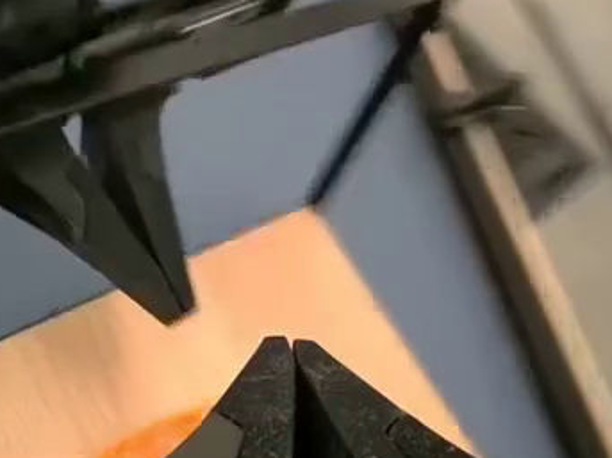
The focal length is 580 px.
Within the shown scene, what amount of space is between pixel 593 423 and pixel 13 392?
288mm

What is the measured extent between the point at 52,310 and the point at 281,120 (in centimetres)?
19.4

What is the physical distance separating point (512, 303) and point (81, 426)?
256 millimetres

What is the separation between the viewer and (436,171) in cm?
40.8

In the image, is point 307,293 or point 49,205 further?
point 307,293

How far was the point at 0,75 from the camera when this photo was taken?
14.0 cm

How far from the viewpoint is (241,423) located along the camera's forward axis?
0.069 metres

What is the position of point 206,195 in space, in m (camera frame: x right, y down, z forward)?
(-0.060, -0.020, 0.341)

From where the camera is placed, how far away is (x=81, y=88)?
143 mm

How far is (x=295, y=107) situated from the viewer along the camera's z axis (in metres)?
0.398

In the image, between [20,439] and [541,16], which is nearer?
[20,439]

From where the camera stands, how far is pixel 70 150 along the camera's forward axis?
0.148 metres

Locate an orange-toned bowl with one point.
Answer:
(150, 449)

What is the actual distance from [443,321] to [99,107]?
9.88 inches

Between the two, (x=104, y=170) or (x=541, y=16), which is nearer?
(x=104, y=170)

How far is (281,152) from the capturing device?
375 mm

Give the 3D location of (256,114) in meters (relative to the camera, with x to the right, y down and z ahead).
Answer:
(-0.034, -0.075, 0.384)

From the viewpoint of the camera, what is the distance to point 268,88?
0.399m
